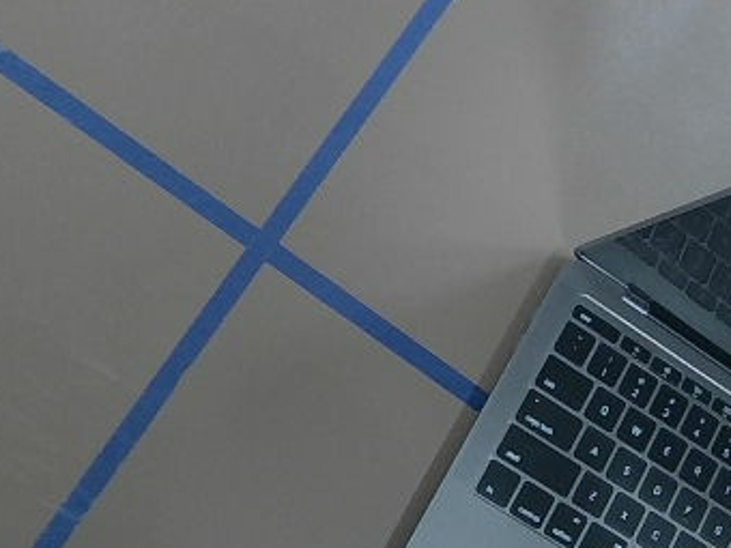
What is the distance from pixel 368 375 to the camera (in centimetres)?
44.9

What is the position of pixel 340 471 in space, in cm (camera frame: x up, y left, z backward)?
(-8.8, 1.1, -44.3)

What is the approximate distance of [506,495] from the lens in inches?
17.73

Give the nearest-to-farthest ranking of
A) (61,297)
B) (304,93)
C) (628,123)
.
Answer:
(61,297) → (304,93) → (628,123)

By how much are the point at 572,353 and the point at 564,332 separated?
0.036ft

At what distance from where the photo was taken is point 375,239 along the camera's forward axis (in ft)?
1.491

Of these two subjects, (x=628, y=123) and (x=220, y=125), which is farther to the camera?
(x=628, y=123)

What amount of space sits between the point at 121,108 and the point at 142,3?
47 mm

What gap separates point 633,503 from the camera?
46.4cm

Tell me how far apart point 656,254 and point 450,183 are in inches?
3.96

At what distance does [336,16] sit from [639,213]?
17.4cm

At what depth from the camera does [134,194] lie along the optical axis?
1.419ft

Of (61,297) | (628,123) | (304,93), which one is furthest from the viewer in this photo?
(628,123)

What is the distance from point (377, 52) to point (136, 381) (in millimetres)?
183

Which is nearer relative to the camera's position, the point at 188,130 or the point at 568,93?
the point at 188,130

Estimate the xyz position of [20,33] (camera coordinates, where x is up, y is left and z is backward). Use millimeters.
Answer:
(101, 144, -427)

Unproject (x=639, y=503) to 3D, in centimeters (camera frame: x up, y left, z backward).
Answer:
(-10.9, -13.0, -46.5)

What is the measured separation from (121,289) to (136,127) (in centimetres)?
7.0

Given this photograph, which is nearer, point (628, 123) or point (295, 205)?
point (295, 205)

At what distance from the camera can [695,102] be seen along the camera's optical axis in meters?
0.496

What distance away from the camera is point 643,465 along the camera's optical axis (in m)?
0.466

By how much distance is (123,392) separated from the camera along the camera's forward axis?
42.5 centimetres

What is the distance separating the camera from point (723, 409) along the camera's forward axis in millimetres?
479
